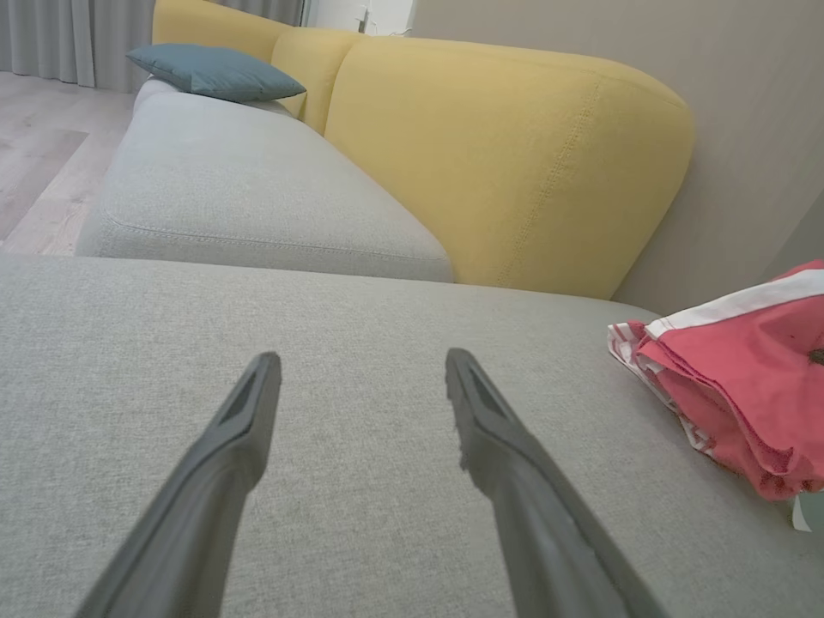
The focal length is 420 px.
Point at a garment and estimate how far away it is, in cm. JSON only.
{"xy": [754, 377], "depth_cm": 29.7}
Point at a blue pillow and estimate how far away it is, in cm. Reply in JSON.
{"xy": [215, 74], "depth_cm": 140.7}
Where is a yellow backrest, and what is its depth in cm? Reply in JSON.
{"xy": [498, 154], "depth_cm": 69.3}
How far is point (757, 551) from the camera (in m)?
0.255
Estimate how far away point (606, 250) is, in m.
0.711
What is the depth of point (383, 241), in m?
0.662
